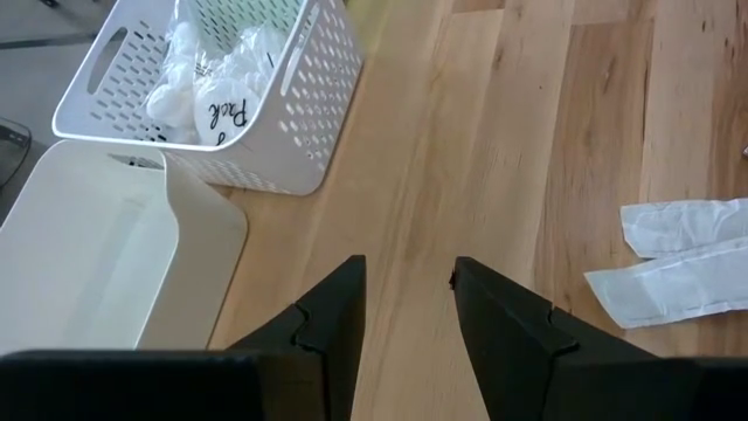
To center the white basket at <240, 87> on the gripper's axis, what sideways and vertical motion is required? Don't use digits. Ten centimetres to the left and five centimetres up.
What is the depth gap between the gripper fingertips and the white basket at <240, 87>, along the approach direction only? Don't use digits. Seventeen centimetres.
